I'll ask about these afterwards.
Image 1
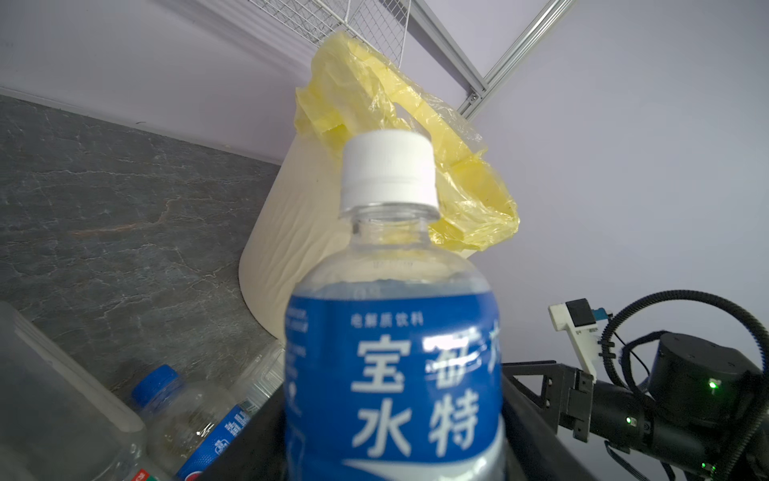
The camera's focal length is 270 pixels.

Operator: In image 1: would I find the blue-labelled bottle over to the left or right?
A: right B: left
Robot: B
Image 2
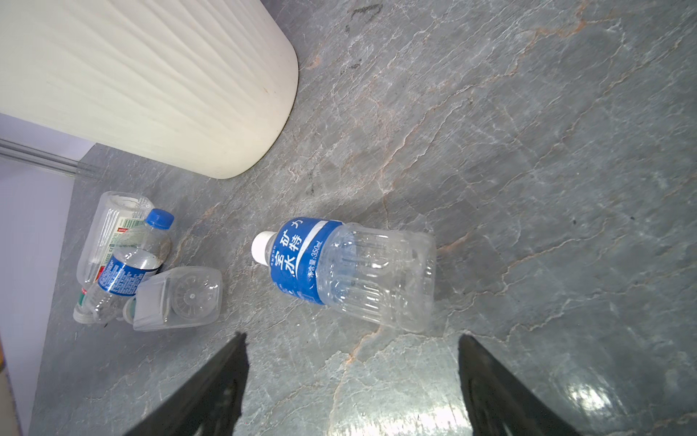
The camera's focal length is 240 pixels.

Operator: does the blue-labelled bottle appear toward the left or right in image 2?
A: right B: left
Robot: B
